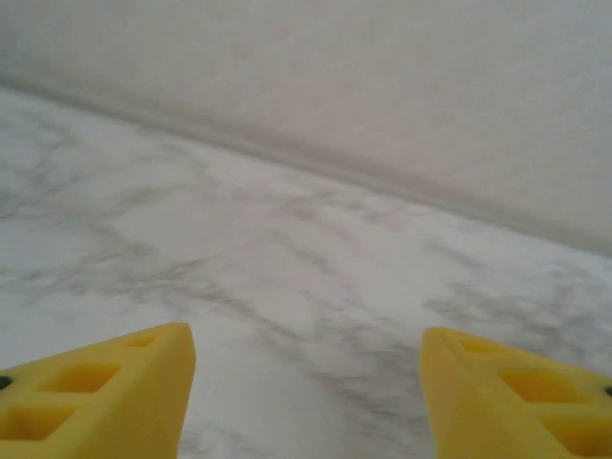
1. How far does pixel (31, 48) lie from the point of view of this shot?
43.8 cm
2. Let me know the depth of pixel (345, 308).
40.5 cm
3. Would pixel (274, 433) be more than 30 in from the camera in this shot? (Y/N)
N
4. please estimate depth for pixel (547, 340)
47.2 cm
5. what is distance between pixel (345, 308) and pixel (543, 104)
33.9 cm
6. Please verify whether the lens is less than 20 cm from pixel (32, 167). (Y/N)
N
